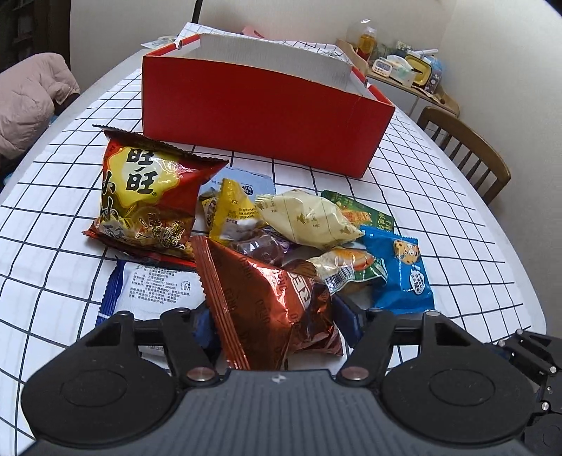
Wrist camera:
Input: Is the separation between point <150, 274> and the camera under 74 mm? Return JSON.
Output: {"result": false}
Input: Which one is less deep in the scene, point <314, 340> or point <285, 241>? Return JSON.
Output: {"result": "point <314, 340>"}
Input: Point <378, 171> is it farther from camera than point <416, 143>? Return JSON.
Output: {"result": false}
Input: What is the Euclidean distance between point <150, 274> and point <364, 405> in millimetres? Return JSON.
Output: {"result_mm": 152}
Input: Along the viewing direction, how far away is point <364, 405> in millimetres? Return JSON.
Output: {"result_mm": 47}
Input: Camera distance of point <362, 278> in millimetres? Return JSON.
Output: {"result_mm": 180}
